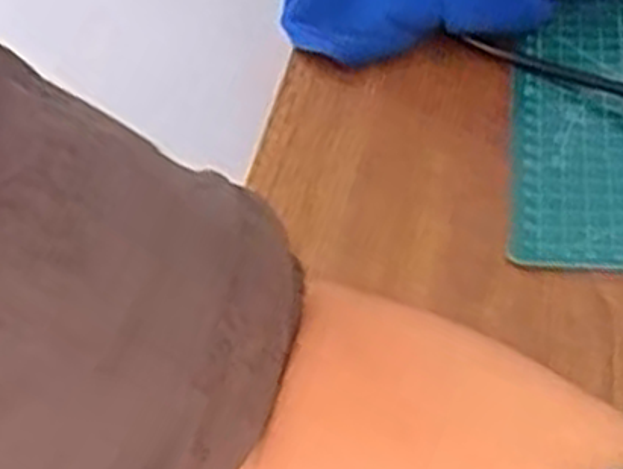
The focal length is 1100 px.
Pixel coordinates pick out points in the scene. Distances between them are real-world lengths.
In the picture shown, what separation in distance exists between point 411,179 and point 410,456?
23.5cm

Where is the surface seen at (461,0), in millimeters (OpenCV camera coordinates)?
(74, -116, 541)

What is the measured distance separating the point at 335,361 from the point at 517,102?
0.251 meters

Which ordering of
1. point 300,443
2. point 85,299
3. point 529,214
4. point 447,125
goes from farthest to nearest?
point 447,125 > point 529,214 > point 300,443 > point 85,299

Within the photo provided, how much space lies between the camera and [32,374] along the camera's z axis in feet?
0.857

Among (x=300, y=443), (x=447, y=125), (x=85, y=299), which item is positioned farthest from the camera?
(x=447, y=125)

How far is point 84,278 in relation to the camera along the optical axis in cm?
26.3

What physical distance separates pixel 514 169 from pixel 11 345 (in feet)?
0.905

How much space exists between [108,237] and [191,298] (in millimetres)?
24

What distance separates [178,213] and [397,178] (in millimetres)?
212

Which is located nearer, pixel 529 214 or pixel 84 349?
pixel 84 349

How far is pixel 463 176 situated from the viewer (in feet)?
1.575

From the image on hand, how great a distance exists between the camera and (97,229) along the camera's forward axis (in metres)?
0.272

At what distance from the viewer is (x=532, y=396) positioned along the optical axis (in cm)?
26.9

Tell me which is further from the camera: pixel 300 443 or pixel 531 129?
pixel 531 129

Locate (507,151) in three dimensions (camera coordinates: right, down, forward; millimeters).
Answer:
(87, -37, 485)

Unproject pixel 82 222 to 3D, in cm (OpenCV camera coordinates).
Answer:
(-5.4, -0.3, 27.1)

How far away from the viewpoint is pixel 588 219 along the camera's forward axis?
0.454 m

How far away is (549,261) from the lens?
0.438m

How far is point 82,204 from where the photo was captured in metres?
0.274

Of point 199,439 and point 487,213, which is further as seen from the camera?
point 487,213

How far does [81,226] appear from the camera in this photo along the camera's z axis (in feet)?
0.885

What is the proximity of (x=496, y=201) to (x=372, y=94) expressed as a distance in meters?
0.094
